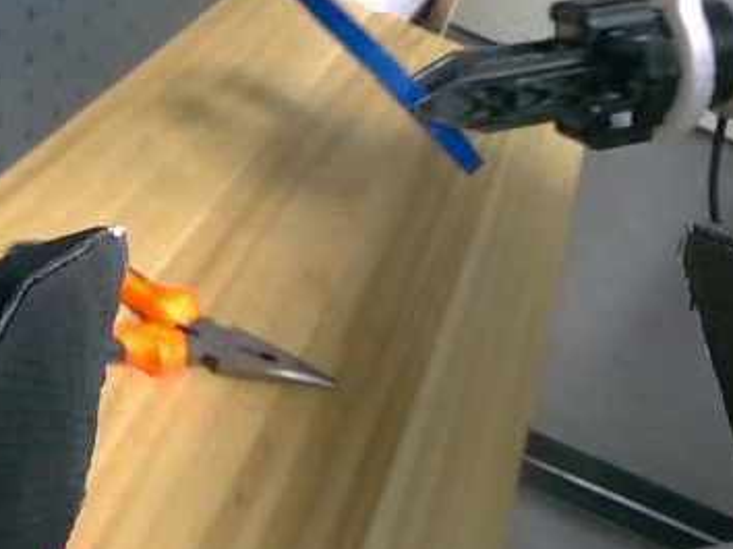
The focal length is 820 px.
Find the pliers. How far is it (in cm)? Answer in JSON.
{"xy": [172, 338], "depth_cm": 34.9}
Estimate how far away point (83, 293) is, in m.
0.09
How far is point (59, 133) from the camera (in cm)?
44.4
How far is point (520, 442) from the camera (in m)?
0.37
